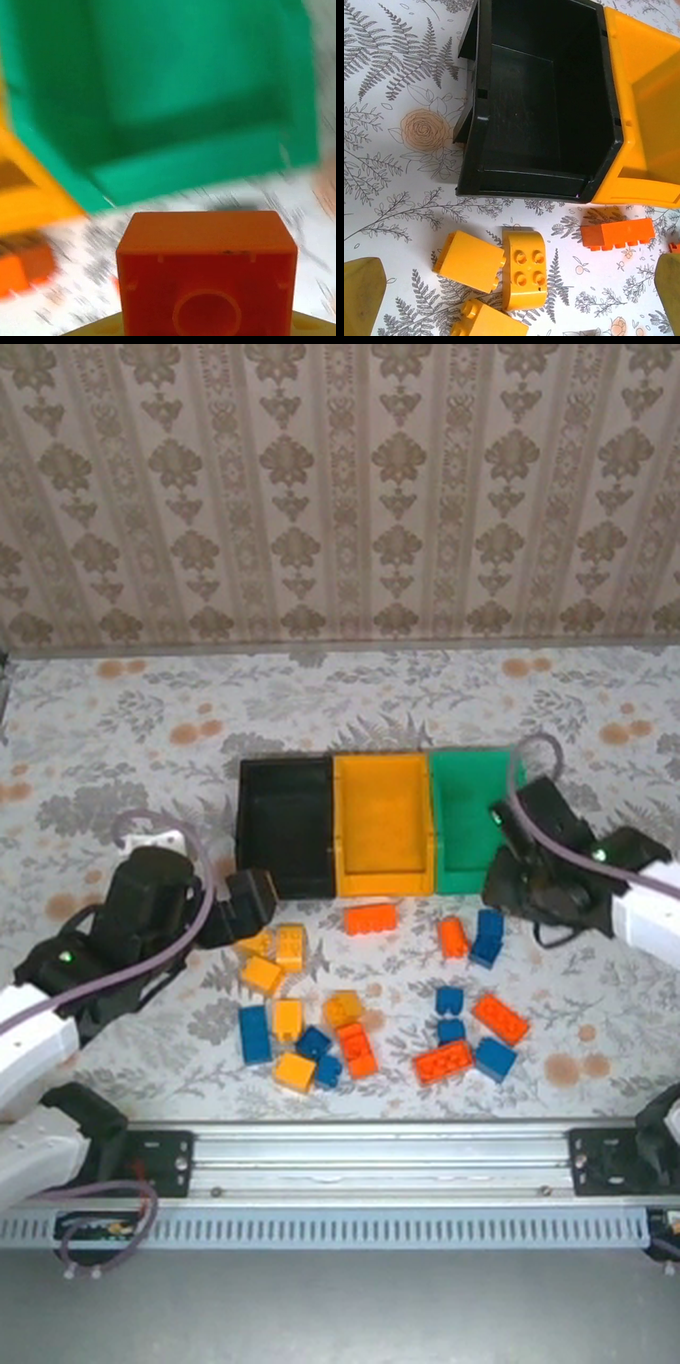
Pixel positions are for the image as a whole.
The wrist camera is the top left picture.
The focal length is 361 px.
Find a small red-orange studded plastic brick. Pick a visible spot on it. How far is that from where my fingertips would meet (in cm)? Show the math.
Where the fingertips would meet: at (205, 327), depth ~ 9.3 cm
Small red-orange studded plastic brick: at (206, 311), depth ~ 6.6 cm
Ahead = object depth - fingertip depth = 6.6 - 9.3 = -2.7 cm
Right of the fingertips ~ 0.0 cm
Down from the fingertips ~ -1.3 cm
Distance = sqrt(ahead**2 + right**2 + down**2) = sqrt((-2.7)**2 + 0.0**2 + (-1.3)**2) = 3.0 cm
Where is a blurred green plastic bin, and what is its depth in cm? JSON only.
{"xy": [153, 80], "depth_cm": 21.1}
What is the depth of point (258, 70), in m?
0.197
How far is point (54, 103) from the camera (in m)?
0.162
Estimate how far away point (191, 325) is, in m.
0.066
